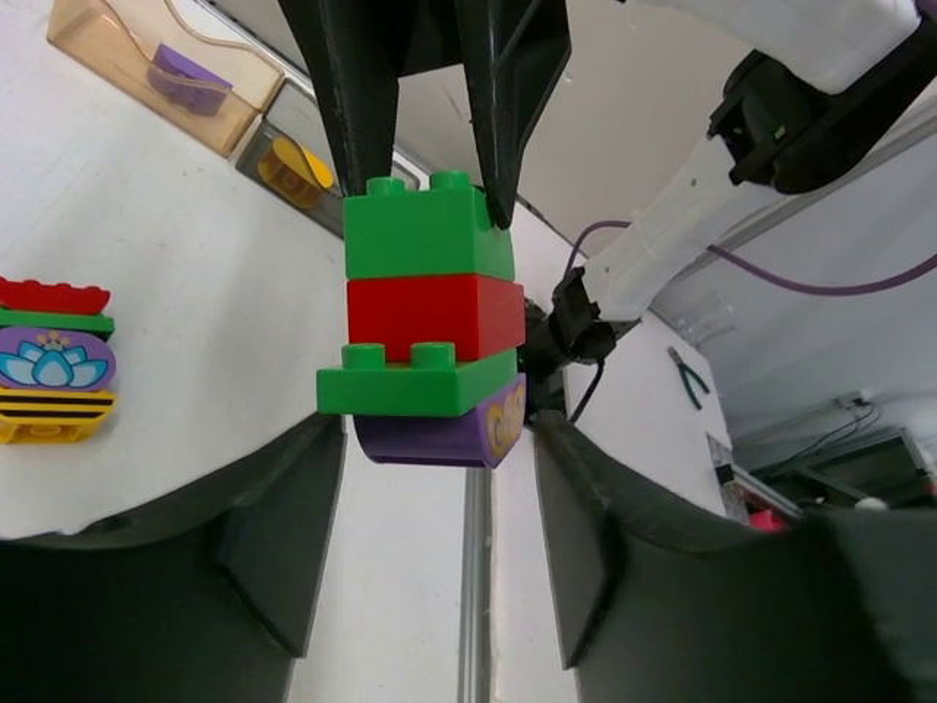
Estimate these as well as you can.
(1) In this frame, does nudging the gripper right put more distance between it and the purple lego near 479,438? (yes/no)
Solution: No.
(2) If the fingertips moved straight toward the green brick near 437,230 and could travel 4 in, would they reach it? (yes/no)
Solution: Yes.
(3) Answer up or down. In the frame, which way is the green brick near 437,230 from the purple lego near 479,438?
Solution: up
